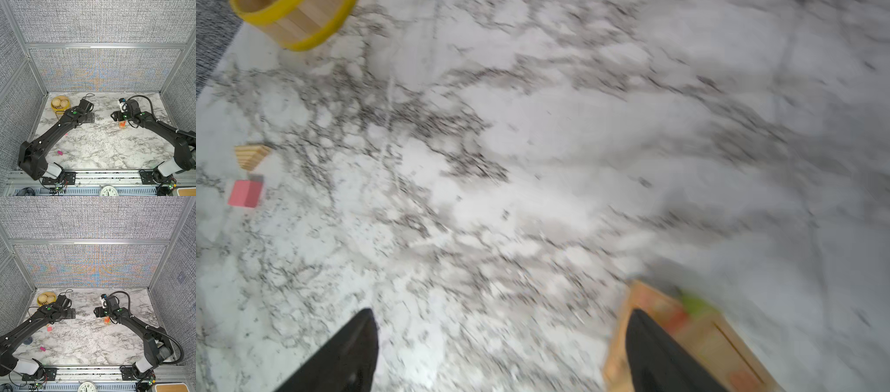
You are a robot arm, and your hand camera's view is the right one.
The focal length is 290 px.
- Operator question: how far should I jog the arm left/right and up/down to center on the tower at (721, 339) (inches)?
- right: 3.7 inches / down: 1.2 inches
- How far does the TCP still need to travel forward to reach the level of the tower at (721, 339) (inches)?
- about 0.6 inches
